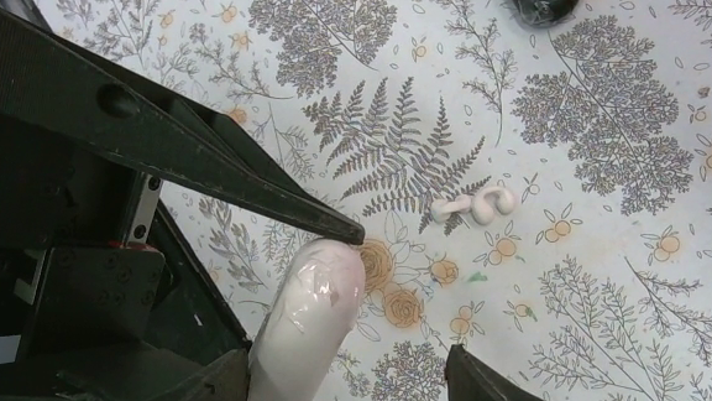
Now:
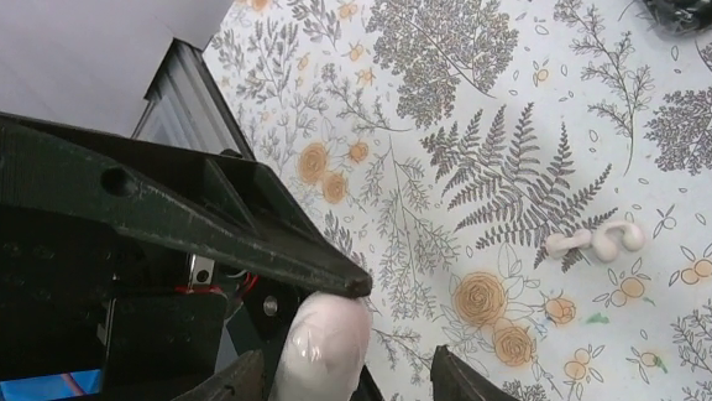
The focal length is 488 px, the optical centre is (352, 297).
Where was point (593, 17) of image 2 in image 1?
[464, 2]
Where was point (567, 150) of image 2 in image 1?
[446, 122]
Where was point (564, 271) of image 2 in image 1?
[446, 235]
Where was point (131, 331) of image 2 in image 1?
moved
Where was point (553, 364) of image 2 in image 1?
[439, 322]
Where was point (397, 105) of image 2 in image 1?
[276, 72]
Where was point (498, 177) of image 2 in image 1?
[382, 147]
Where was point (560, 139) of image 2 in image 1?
[439, 112]
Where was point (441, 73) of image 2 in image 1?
[322, 43]
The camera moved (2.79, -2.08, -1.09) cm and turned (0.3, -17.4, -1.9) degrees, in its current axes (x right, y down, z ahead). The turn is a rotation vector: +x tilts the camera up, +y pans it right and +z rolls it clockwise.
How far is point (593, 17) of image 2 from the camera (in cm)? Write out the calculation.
Same point in image 1: (464, 2)
Lens distortion: small
With the camera's turn undone = (464, 2) rotated by (-0.3, 17.4, 1.9) degrees = (648, -26)
Disparity in x = 648 - 593 = 55 px
Pixels from centre = 648 - 352 = 296 px
Depth = (focal length · move right - pixels from centre · move ahead) / disparity = (488 · 2.79 - 296 · (-1.09)) / 55 = (1361.52 - (-322.64)) / 55 = 1684.16 / 55 = 30.6 cm
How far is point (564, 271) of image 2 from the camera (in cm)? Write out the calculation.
Same point in image 1: (446, 235)
Lens distortion: small
With the camera's turn undone = (446, 235) rotated by (-0.3, 17.4, 1.9) degrees = (617, 237)
Disparity in x = 617 - 564 = 53 px
Pixels from centre = 617 - 352 = 265 px
Depth = (focal length · move right - pixels from centre · move ahead) / disparity = (488 · 2.79 - 265 · (-1.09)) / 53 = (1361.52 - (-288.85)) / 53 = 1650.37 / 53 = 31.1 cm
